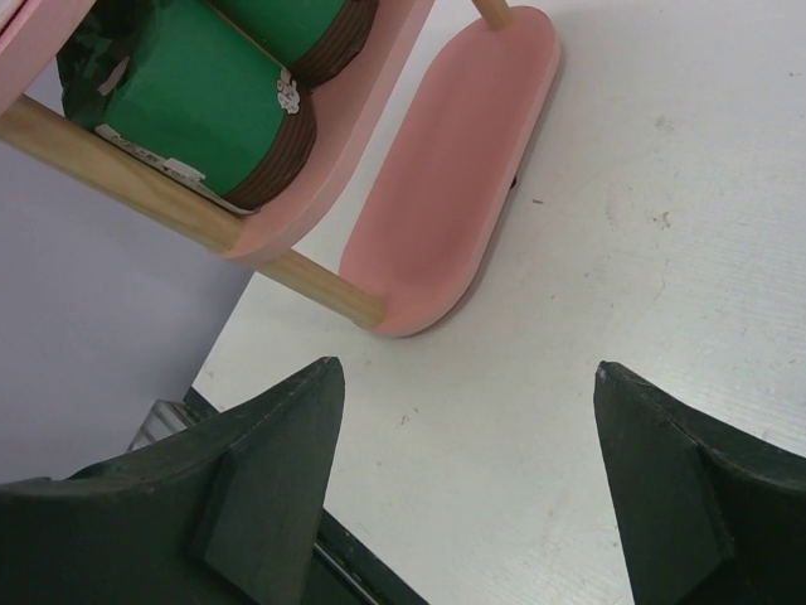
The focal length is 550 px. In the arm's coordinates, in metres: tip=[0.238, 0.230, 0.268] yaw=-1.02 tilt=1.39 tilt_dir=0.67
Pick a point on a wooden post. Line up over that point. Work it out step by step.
Wooden post: at (32, 126)
Where the gripper would land: (697, 493)
Error right in the image ≈ -0.248 m
Error up in the image ≈ 0.172 m
Image right, in the arm's axes = (cos(yaw), sin(yaw)) = (cos(-1.02), sin(-1.02)) = (0.523, -0.852)
Image up, in the arm's axes = (-sin(yaw), cos(yaw)) = (0.852, 0.523)
Move = error right * image right + error up * image up = -0.248 * (0.523, -0.852) + 0.172 * (0.852, 0.523) = (0.017, 0.301) m
Target = tip + move = (0.238, 0.230) + (0.017, 0.301) = (0.255, 0.531) m
Distance to move = sqrt(0.017^2 + 0.301^2) = 0.301 m
Lined up before moving (within 0.02 m)? 0.301 >= 0.02, so no
